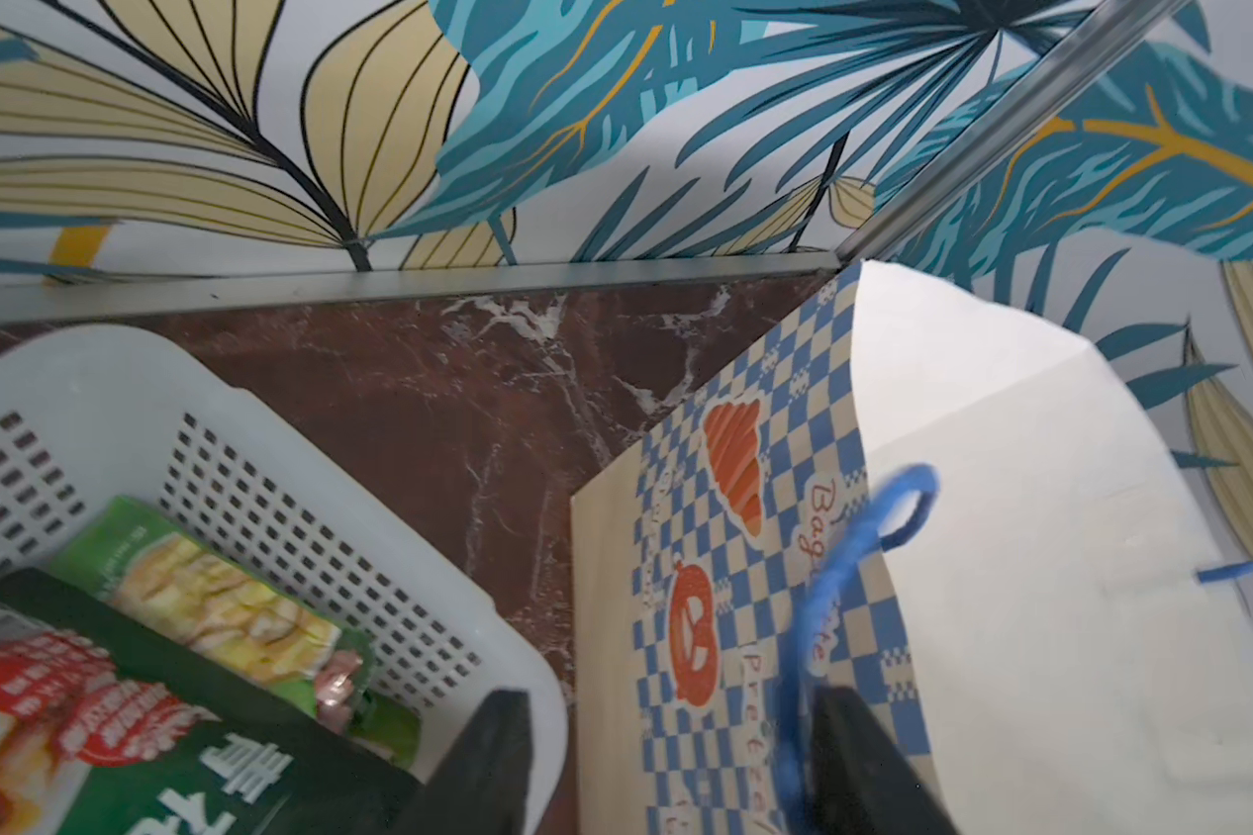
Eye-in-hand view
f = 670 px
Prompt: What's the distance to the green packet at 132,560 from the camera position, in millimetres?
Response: Around 302 millimetres.

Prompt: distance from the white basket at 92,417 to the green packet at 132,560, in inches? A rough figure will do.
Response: ~3 inches

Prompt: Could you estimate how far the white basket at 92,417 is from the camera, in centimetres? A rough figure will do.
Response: It's roughly 28 centimetres from the lens.

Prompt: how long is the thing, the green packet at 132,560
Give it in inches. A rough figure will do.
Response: It comes to about 6 inches.

